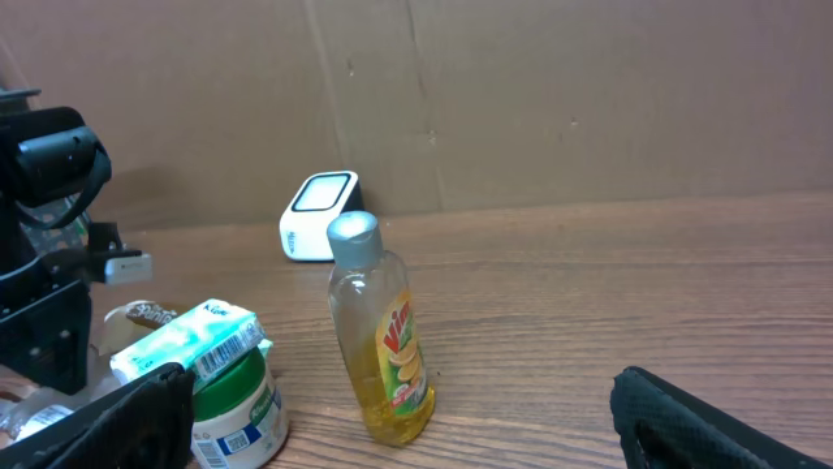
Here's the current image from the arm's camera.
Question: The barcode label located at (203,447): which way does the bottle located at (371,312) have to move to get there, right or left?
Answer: left

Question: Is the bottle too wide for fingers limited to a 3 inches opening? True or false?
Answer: false

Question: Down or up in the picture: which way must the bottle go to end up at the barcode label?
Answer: down

